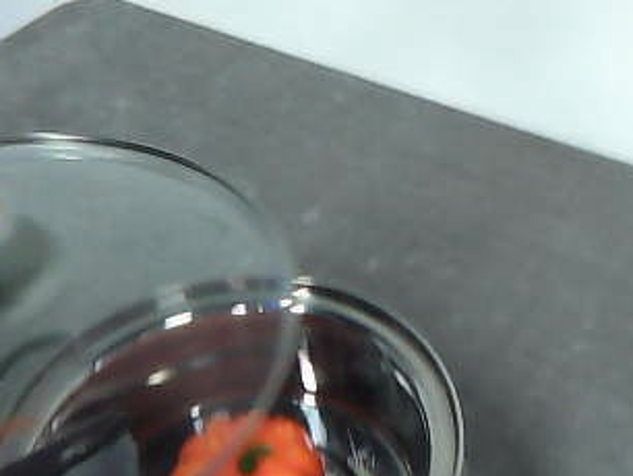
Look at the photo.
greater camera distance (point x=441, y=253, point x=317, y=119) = point x=317, y=119
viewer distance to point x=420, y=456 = 20.2 inches
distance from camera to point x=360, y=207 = 31.9 inches
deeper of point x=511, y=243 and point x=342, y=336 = point x=511, y=243
